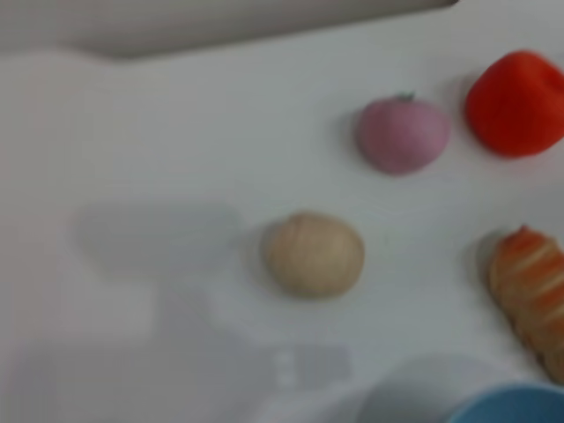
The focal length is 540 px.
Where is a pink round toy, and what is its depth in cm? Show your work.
Location: (404, 132)
Edges: (359, 143), (449, 125)
Apparent size = sqrt((449 - 359)**2 + (143 - 125)**2) = 92 px
True size ~ 6.5 cm
Depth = focal length * true size / apparent size = 540 * 6.5 / 92 = 38.2 cm
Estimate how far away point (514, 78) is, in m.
0.40
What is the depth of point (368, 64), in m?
0.46
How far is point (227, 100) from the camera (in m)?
0.41
